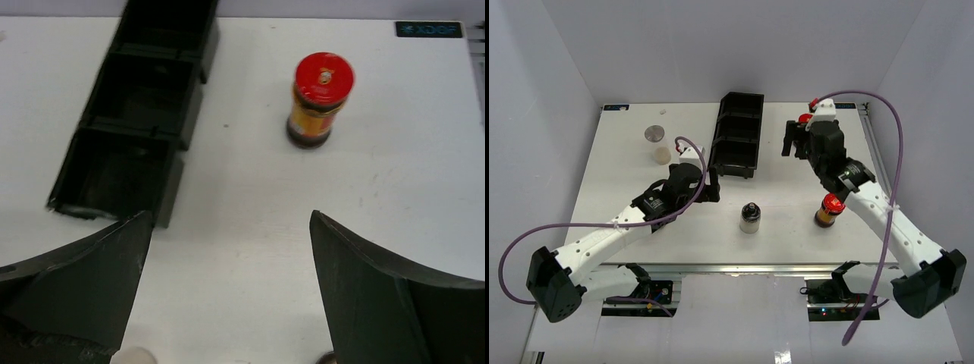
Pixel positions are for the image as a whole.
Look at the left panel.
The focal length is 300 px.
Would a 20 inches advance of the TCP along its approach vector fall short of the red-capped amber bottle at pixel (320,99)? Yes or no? No
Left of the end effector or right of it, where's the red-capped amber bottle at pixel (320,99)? right
